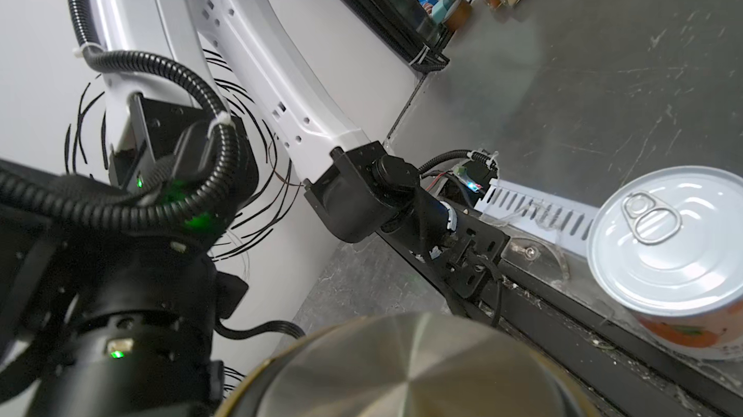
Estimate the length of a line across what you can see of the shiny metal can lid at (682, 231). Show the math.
Physical size ≈ 7.3 cm
Edges: (682, 166), (682, 315)
Apparent size = 315 − 166 = 149 px
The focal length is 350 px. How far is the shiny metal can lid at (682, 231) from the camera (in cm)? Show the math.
Depth = focal length × physical size ÷ apparent size = 350 × 7.3 ÷ 149 = 17.1 cm
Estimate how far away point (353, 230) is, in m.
0.323
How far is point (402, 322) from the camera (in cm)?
8.6
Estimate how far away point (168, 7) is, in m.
0.246
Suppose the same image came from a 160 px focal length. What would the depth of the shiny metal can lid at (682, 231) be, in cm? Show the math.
Depth = focal length × physical size ÷ apparent size = 160 × 7.3 ÷ 149 = 7.8 cm
